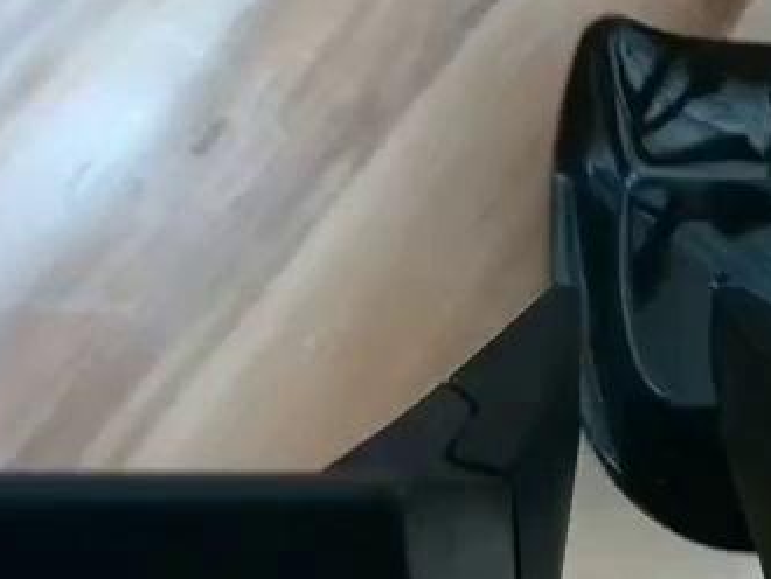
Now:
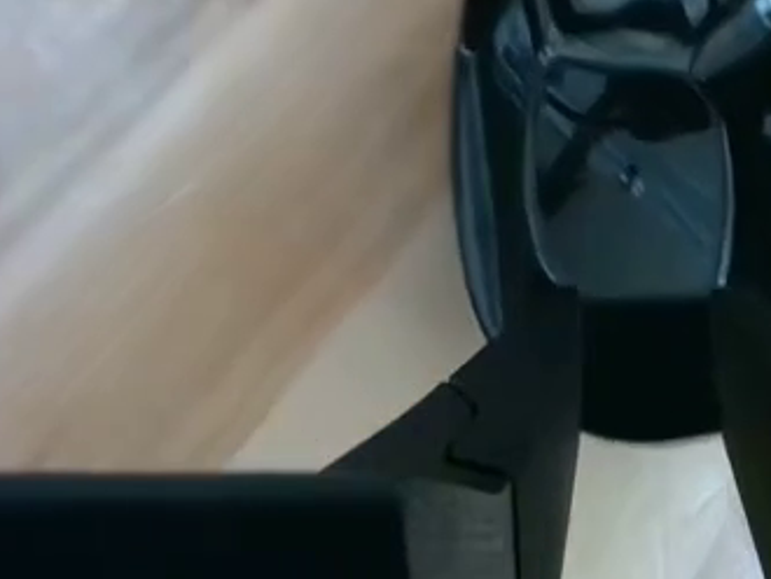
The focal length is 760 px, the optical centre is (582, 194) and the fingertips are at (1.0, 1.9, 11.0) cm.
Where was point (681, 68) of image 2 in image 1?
[760, 177]
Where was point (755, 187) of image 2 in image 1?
out of view
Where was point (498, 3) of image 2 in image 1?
[586, 137]
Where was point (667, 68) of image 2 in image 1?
[746, 178]
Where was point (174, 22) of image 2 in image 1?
[298, 189]
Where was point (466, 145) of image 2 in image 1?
[563, 256]
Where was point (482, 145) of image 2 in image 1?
[578, 254]
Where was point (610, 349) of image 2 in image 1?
[698, 451]
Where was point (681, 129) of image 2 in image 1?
[763, 222]
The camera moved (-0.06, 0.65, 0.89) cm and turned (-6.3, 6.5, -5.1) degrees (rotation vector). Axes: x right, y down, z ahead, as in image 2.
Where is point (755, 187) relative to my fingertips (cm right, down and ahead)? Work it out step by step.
Same point in image 1: out of view, so can't triangulate
Depth by eye ≈ 12.4 cm
Right of the camera = (x - centre x) * depth / focal length = (755 - 582) * 12.4 / 760 = 2.8 cm
Down from the camera = (y - centre y) * depth / focal length = (187 - 194) * 12.4 / 760 = -0.1 cm
Offset = (right, down, depth) - fingertips = (2.8, -0.1, 12.4) - (1.0, 1.9, 11.0) = (1.8, -2.0, 1.4) cm
Would the fingertips close on that exact spot? no
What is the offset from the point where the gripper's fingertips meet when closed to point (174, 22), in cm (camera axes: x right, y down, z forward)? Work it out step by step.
Same point in image 1: (298, 189)
Lens distortion: small
Without the rotation = (298, 189) rotated by (6.3, -6.5, 5.1) degrees = (197, 72)
Disparity in y = 72 - 22 = 50 px
Pixels from centre = 72 - 194 = -122 px
Depth = (focal length * move down - pixels from centre * move ahead) / disparity = (760 * 0.65 - (-122) * 0.89) / 50 = (494 - (-108.58)) / 50 = 602.58 / 50 = 12.1 cm
Right of the camera = (x - centre x) * depth / focal length = (174 - 582) * 12.1 / 760 = -6.5 cm
Down from the camera = (y - centre y) * depth / focal length = (22 - 194) * 12.1 / 760 = -2.7 cm
Offset = (right, down, depth) - fingertips = (-6.5, -2.7, 12.1) - (1.0, 1.9, 11.0) = (-7.5, -4.6, 1.1) cm
Would the fingertips close on that exact spot? no
